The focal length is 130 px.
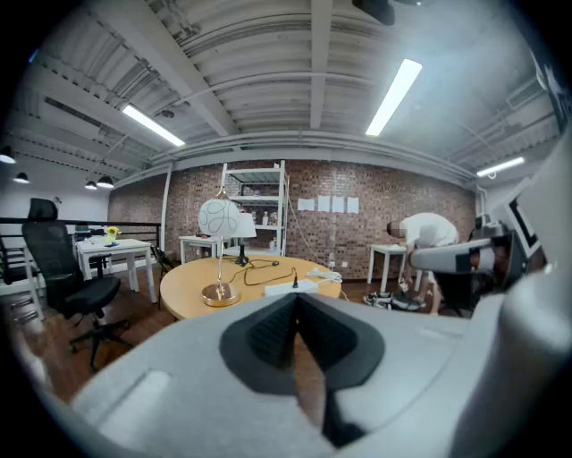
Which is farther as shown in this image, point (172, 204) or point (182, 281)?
point (172, 204)

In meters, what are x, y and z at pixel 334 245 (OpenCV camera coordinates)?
(0.767, 0.323, 2.235)

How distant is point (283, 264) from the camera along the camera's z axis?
0.942 metres

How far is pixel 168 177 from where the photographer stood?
2398 millimetres

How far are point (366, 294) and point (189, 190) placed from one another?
12.615 feet

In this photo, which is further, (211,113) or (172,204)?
(172,204)

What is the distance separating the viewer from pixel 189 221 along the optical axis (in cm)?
247.5

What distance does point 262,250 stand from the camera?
1.966m

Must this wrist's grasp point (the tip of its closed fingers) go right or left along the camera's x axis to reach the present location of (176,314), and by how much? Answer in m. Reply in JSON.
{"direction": "left", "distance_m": 0.354}

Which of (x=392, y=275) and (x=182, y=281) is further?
(x=392, y=275)

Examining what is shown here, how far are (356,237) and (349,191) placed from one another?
0.811 metres

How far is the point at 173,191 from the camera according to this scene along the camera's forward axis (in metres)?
2.520

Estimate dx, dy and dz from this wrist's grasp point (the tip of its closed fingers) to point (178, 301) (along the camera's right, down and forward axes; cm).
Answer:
(-38.8, 20.2, 23.3)

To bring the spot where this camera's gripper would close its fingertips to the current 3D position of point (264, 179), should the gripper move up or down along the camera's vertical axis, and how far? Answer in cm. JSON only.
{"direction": "up", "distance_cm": 85.1}

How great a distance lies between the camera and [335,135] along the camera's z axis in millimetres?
1743

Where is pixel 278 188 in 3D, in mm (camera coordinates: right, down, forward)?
(-207, -682, 2311)

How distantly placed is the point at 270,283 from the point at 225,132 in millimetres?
2363

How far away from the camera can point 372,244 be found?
7.184 ft

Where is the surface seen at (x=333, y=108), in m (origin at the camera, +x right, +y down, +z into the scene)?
(0.653, -1.771, 1.572)

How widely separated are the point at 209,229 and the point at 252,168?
236.6 cm

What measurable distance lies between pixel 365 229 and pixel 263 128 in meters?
2.638

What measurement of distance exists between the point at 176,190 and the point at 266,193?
2240mm

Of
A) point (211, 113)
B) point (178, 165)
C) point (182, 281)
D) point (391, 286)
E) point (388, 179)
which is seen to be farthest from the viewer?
point (178, 165)

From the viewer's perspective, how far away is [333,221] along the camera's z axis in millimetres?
2235

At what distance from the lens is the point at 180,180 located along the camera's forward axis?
98.79 inches

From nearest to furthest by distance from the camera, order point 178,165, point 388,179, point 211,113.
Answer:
point 211,113, point 388,179, point 178,165

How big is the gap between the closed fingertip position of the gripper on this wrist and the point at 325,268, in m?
0.833
